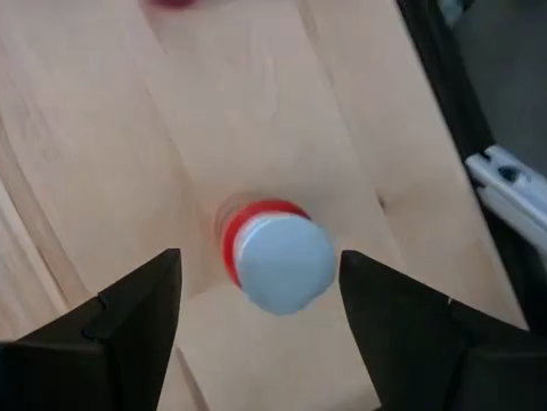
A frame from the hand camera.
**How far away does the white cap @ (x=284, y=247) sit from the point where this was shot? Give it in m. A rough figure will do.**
Looks like 0.10 meters.

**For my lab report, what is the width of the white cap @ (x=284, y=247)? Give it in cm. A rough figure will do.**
Approximately 3 centimeters.

